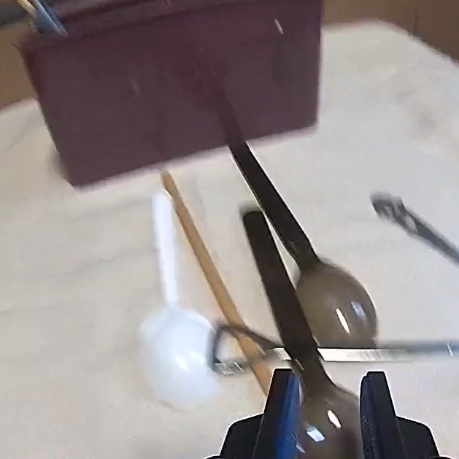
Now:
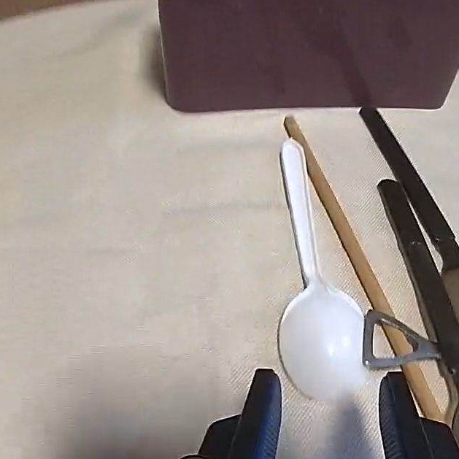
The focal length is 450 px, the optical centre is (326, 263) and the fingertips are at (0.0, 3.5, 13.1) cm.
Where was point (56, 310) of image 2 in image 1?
out of view
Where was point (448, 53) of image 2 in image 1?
[302, 76]
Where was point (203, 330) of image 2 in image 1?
[87, 363]
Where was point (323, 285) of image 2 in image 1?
[180, 309]
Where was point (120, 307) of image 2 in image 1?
[28, 355]
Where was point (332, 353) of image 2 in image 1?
[184, 366]
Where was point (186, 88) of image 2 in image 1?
[77, 167]
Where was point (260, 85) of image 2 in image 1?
[140, 149]
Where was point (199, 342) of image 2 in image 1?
[85, 373]
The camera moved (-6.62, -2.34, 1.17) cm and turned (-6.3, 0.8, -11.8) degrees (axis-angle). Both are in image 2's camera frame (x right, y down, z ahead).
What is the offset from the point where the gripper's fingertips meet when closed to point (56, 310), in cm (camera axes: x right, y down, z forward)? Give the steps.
In image 1: out of view, so can't triangulate
Depth ≈ 15.5 cm
Right of the camera ≈ -10.7 cm
Down from the camera ≈ 1.8 cm
Offset = (right, down, depth) − fingertips = (-10.7, 1.8, 15.5) − (0.0, 3.5, 13.1) = (-10.7, -1.7, 2.4) cm
Between the fingers? no
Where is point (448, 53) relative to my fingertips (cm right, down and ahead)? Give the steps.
In image 1: (302, 76)
Lens distortion: too large to triangulate
Depth ≈ 24.0 cm
Right of the camera ≈ 7.3 cm
Down from the camera ≈ -12.5 cm
Offset = (right, down, depth) − fingertips = (7.3, -12.5, 24.0) − (0.0, 3.5, 13.1) = (7.3, -16.0, 10.9) cm
Between the fingers? no
